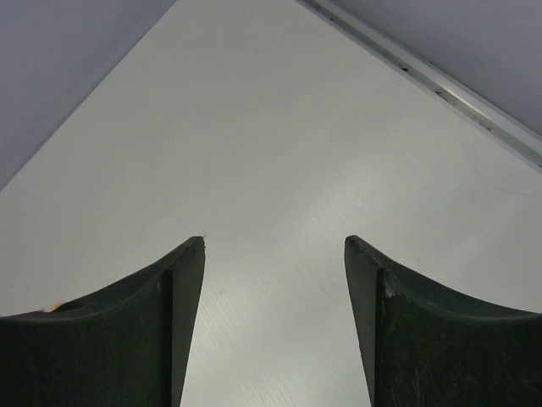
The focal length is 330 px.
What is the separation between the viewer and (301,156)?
0.35 m

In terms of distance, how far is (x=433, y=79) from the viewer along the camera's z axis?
0.33 m

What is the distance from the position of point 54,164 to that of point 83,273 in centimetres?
19.4

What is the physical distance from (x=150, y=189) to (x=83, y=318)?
0.38 m

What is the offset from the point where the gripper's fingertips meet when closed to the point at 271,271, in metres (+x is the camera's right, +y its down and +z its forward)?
(-0.004, 0.048, 0.184)

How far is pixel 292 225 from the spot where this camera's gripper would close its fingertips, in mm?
188

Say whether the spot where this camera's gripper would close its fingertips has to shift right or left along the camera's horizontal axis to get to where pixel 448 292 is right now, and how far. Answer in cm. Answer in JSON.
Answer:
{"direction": "right", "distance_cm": 4.5}

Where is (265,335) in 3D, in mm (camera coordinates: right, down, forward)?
(-11, 122, 319)

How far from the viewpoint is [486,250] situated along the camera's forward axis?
0.880 feet

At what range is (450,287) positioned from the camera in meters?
0.27

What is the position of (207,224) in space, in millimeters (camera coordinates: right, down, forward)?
(-78, 18, 376)

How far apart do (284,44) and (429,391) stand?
15.89 inches

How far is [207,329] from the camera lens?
0.34 m

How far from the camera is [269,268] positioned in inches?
13.17

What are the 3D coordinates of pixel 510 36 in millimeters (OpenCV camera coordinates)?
(184, -135, 259)

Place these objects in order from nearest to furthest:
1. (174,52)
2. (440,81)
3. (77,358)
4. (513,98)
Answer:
1. (77,358)
2. (513,98)
3. (440,81)
4. (174,52)

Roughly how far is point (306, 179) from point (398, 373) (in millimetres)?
269

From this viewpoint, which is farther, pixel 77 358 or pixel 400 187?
pixel 400 187

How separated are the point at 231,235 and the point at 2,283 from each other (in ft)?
1.26

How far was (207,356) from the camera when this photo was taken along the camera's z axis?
1.101ft

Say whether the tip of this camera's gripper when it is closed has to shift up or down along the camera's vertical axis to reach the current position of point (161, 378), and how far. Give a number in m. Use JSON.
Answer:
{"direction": "down", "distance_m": 0.032}

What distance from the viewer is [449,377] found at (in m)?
0.06

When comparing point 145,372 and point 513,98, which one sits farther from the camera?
point 513,98

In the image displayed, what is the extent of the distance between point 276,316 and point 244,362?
5.4 cm

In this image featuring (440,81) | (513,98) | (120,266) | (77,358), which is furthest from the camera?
(120,266)

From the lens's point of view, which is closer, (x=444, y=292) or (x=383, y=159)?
(x=444, y=292)

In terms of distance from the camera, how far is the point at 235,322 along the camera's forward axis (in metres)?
0.33
